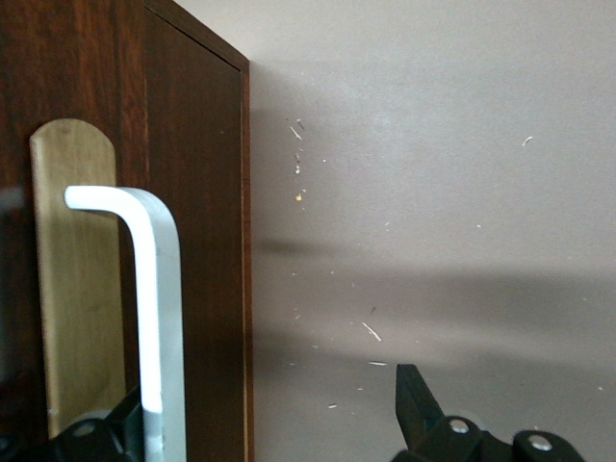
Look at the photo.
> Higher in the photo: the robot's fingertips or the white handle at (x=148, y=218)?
The white handle at (x=148, y=218).
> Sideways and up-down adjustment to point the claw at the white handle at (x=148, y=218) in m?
Left by 0.035 m / up by 0.072 m.
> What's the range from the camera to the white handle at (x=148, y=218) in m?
~0.103 m.
